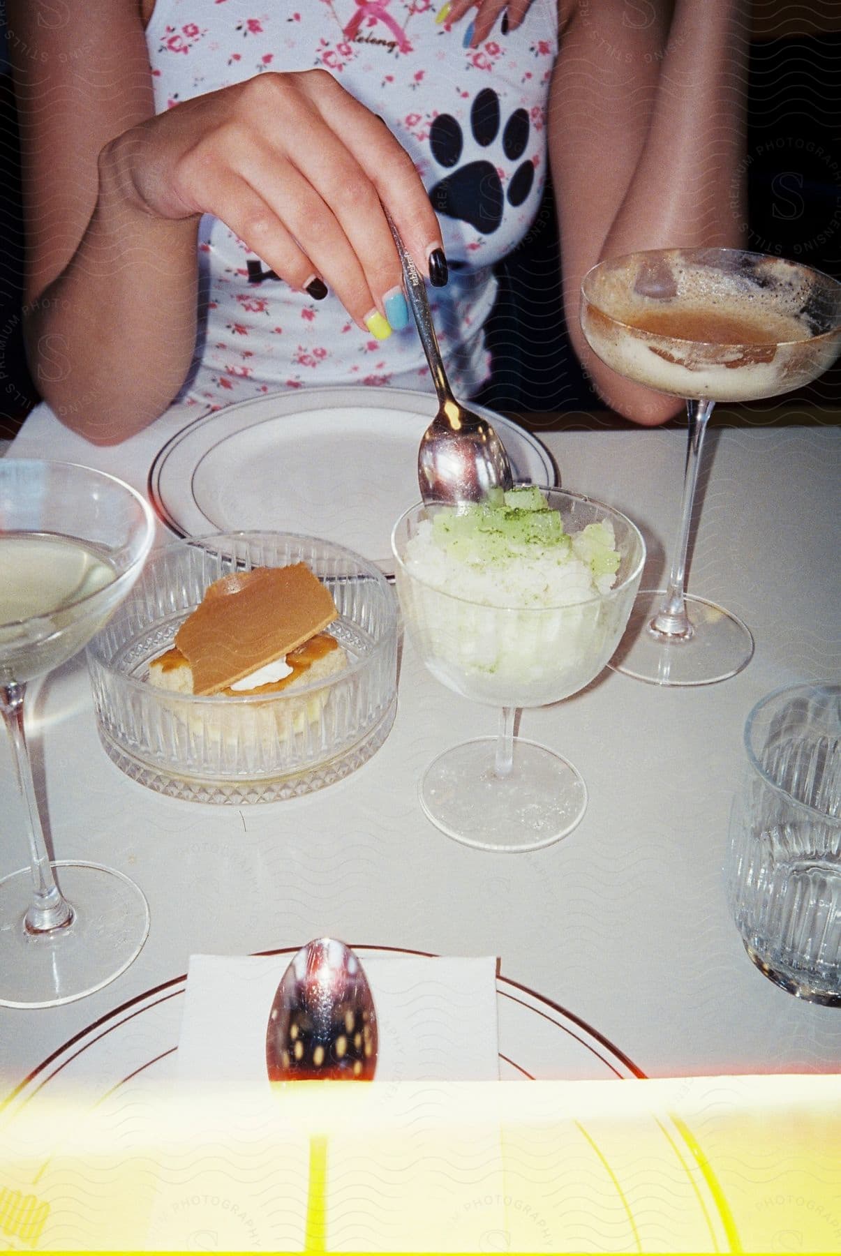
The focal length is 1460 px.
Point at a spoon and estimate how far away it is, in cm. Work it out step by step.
Pixel: (454, 426)
Edges: (389, 215), (472, 499)
Size in the image = √((472 - 389)² + (499 - 215)²) = 296 px
Physical size ≈ 13.9 cm
Depth = focal length · physical size / size in the image = 1460 · 13.9 / 296 = 68.6 cm
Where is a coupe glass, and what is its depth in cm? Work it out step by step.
Pixel: (514, 679)
Edges: (486, 848), (544, 489)
Size in the image = √((544 - 486)² + (848 - 489)²) = 364 px
Physical size ≈ 13.0 cm
Depth = focal length · physical size / size in the image = 1460 · 13.0 / 364 = 52.1 cm
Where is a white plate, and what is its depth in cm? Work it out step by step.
Pixel: (312, 464)
Edges: (150, 479), (542, 449)
Size in the image = √((542 - 150)² + (479 - 449)²) = 393 px
Physical size ≈ 20.0 cm
Depth = focal length · physical size / size in the image = 1460 · 20.0 / 393 = 74.3 cm
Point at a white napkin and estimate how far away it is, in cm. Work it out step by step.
Pixel: (404, 1003)
Edges: (183, 1020), (494, 1017)
Size in the image = √((494 - 183)² + (1020 - 1017)²) = 311 px
Physical size ≈ 9.9 cm
Depth = focal length · physical size / size in the image = 1460 · 9.9 / 311 = 46.5 cm
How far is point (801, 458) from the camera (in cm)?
78.8
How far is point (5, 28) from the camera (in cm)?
93.1
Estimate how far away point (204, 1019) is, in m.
0.464
